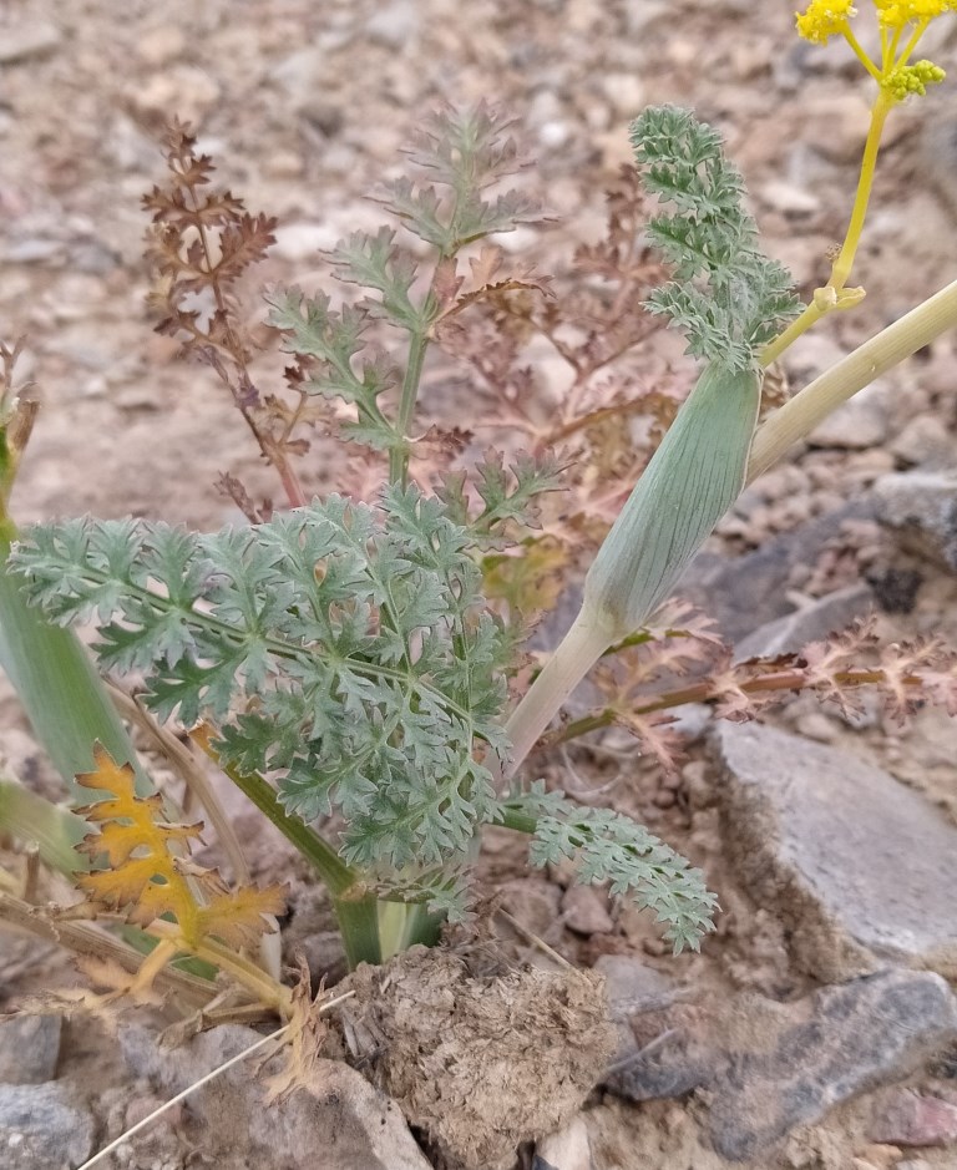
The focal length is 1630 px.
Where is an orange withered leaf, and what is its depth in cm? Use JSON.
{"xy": [161, 867], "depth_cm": 28.6}
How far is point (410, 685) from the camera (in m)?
0.290
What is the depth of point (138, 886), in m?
0.287
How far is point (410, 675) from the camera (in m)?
0.292
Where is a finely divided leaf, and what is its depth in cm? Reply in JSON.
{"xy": [709, 243], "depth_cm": 29.3}
